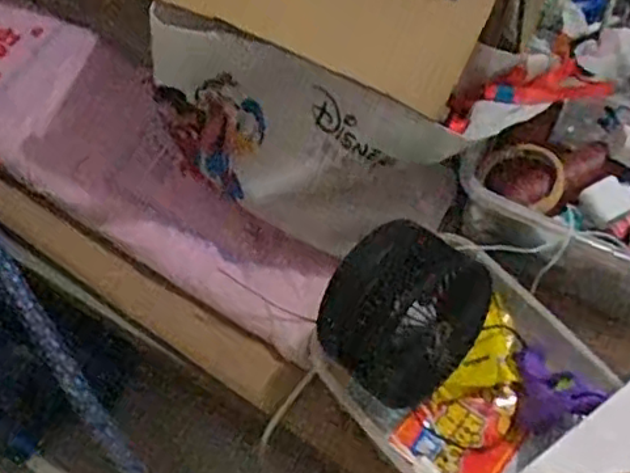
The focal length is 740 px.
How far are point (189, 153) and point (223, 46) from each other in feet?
0.544

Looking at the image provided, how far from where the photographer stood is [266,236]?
0.841 metres

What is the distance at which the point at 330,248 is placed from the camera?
816mm

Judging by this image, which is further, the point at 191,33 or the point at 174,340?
the point at 174,340

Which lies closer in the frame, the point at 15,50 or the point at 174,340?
the point at 174,340

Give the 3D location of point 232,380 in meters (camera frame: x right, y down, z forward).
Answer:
(-0.094, 0.165, 0.841)

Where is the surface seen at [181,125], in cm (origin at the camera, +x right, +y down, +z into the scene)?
(-15.0, -12.5, 82.1)

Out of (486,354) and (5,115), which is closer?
(486,354)

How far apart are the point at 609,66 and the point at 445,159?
0.405m

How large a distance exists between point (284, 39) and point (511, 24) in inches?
9.72

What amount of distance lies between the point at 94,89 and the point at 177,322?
1.104 feet

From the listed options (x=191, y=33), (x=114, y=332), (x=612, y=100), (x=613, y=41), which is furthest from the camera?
(x=613, y=41)

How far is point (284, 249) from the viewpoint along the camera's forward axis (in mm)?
841

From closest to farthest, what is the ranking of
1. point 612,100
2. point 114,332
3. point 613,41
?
1. point 612,100
2. point 114,332
3. point 613,41

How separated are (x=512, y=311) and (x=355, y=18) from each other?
0.348m

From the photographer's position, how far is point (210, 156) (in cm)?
81.4

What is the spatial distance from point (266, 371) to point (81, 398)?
0.280 meters

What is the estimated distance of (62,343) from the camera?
934 mm

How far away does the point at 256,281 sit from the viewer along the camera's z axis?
0.840 metres

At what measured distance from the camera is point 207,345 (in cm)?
85.1

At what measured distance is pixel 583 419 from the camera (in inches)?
26.46

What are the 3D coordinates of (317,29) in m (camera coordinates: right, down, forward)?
(0.003, -0.229, 0.812)

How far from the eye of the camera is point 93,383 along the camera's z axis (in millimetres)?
943
